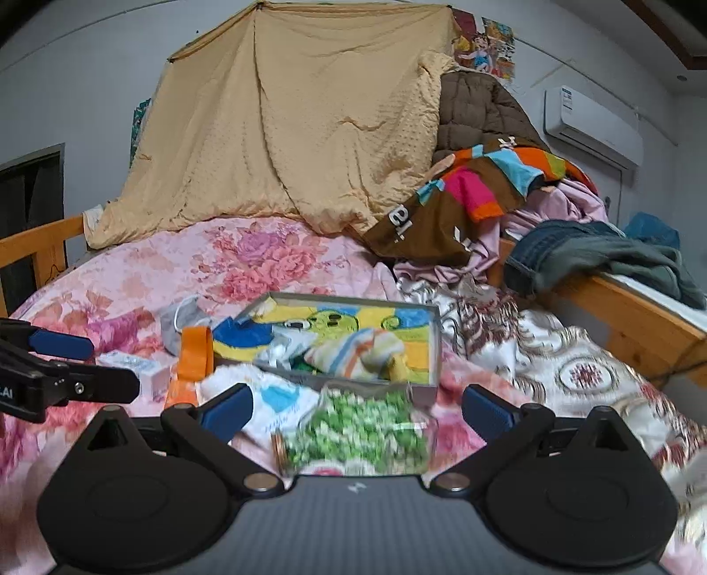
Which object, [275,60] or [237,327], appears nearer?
[237,327]

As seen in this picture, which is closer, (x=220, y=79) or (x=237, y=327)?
(x=237, y=327)

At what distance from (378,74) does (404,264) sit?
2.810 ft

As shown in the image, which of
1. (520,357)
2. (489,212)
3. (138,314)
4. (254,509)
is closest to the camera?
(254,509)

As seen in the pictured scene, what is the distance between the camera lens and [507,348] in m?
0.413

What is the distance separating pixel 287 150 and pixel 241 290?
565 mm

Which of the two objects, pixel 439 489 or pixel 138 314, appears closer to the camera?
pixel 439 489

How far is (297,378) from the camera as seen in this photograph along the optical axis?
41.1 centimetres

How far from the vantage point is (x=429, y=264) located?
28.44 inches

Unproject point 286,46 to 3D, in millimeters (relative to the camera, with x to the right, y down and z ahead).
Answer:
(-291, -1068, 1009)

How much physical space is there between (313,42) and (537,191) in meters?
1.095

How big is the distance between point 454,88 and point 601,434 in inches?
42.19

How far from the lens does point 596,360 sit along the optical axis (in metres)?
0.321

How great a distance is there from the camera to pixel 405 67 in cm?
103.1

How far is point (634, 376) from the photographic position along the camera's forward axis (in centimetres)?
27.7

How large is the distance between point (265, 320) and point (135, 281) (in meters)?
0.308

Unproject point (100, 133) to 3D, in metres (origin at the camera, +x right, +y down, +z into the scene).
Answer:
(-1.231, -0.831, 1.036)

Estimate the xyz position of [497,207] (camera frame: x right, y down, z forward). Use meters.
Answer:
(0.304, -0.215, 0.643)

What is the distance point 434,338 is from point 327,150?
839 millimetres

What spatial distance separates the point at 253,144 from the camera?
1.001m

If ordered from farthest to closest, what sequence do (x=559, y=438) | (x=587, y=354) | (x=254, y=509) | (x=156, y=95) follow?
(x=156, y=95), (x=587, y=354), (x=559, y=438), (x=254, y=509)

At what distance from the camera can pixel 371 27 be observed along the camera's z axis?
1036 millimetres

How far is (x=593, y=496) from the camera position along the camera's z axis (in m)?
0.041
